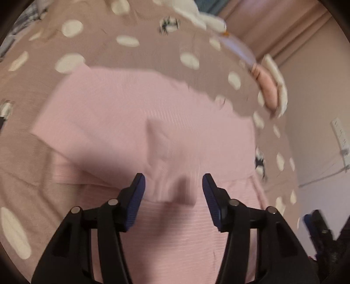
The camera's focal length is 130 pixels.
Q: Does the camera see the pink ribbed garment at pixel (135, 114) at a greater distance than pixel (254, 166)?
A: nope
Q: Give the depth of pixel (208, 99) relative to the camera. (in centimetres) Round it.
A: Its depth is about 31 cm.
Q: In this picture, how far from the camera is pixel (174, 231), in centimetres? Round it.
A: About 14 cm.
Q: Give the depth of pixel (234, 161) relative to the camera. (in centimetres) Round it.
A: It's about 26 cm away.
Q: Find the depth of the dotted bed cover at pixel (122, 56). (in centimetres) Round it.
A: Around 24 cm.
